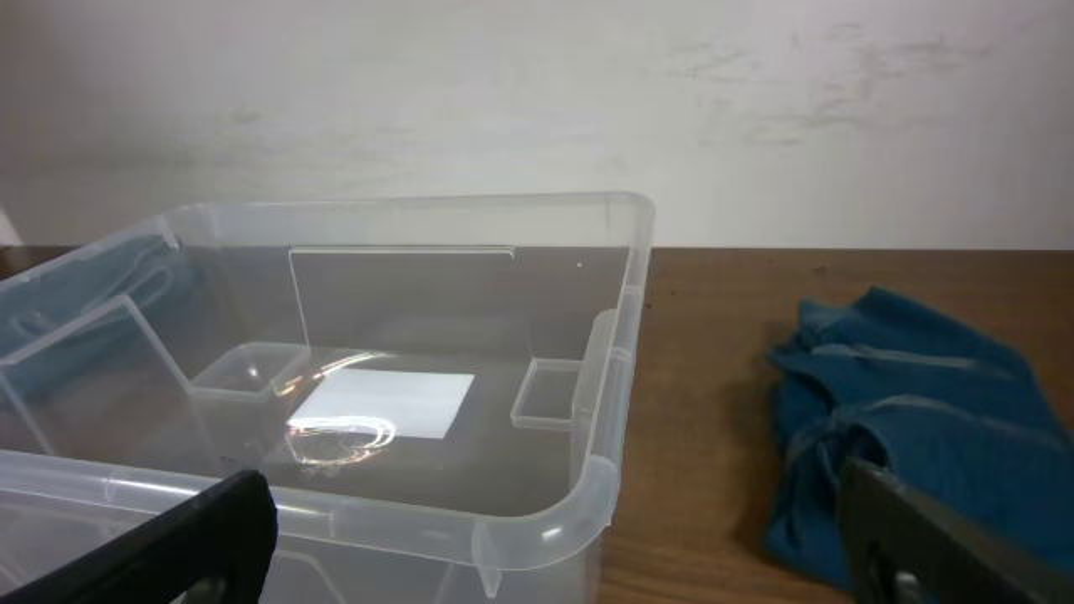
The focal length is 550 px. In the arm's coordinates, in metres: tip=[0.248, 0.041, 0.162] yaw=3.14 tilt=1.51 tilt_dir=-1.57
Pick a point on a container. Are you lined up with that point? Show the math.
Container: at (371, 349)
Spot straight below the gripper: below the picture
Error right in the picture ≈ -0.158 m
Error up in the picture ≈ 0.328 m
Picture right, in the arm's axes = (cos(yaw), sin(yaw)) = (cos(3.14), sin(3.14)) = (-1.000, 0.002)
Picture up, in the arm's axes = (-sin(yaw), cos(yaw)) = (-0.002, -1.000)
Move = error right · picture right + error up · picture up = -0.158 · (-1.000, 0.002) + 0.328 · (-0.002, -1.000) = (0.157, -0.328) m
New position = tip + move = (0.248, 0.041) + (0.157, -0.328) = (0.405, -0.287) m
Length of the move = √(0.157² + (-0.328)²) = 0.364 m
Lined up (within 0.02 m)? 0.364 ≥ 0.02, so no
